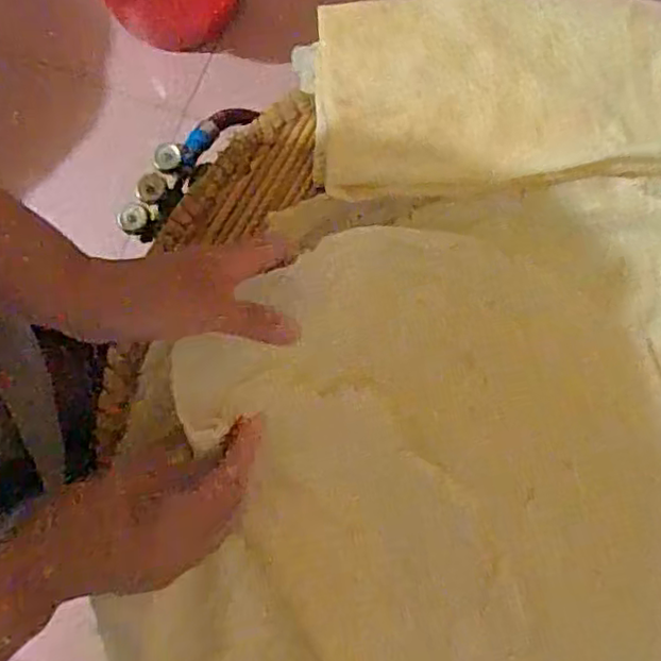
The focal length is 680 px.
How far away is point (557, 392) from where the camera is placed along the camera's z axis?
0.502m

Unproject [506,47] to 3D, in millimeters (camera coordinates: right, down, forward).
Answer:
(140, -224, 502)

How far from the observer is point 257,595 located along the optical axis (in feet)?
1.655

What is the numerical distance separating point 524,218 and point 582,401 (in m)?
0.138

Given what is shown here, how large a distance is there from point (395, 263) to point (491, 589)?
0.230 meters

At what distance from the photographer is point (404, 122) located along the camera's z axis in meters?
0.510

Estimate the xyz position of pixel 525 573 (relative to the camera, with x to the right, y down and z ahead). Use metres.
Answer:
(0.134, 0.160, 0.493)

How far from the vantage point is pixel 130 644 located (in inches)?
19.88

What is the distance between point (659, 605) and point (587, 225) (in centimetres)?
25.9

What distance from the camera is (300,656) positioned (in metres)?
0.504

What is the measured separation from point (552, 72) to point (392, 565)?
381mm

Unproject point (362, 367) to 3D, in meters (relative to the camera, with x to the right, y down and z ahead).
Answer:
(0.024, 0.023, 0.500)

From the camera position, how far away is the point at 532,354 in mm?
505

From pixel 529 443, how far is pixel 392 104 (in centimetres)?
27.3

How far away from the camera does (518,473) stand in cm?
50.0

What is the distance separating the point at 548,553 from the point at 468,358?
0.139 meters

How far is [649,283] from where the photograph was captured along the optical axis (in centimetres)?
49.6

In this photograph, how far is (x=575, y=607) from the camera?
488 millimetres
